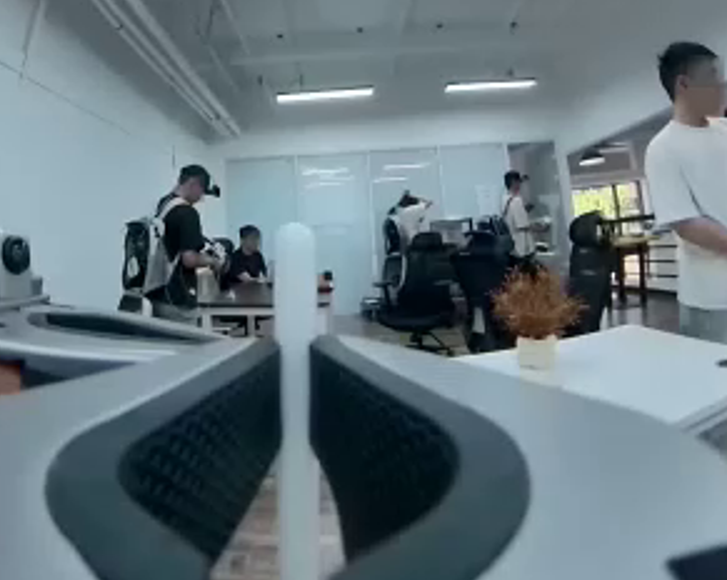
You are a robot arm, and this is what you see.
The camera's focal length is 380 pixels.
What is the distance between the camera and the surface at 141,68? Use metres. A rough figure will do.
2.8 metres.

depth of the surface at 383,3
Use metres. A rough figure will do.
3.4 metres.

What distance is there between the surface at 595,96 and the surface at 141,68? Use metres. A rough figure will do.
5.8 metres.

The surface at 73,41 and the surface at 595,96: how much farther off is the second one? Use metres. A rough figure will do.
2.7 metres.

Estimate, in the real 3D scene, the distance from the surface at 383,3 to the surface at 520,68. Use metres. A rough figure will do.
2.8 metres.

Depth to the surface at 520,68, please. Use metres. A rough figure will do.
5.1 metres.

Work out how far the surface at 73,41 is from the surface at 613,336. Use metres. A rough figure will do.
3.4 metres.

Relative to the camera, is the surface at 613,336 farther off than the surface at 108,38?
No.

